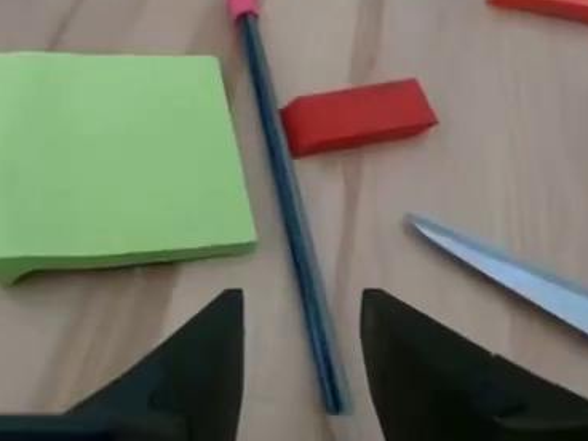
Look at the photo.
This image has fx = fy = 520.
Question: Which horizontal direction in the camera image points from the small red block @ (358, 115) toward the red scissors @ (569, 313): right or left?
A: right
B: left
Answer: A: right

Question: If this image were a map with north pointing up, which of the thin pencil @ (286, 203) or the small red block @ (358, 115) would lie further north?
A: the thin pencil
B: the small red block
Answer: B: the small red block

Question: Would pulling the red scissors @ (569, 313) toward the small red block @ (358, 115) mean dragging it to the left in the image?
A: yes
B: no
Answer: A: yes

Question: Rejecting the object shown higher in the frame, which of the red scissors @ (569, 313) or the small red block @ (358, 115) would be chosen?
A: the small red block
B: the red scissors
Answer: B: the red scissors

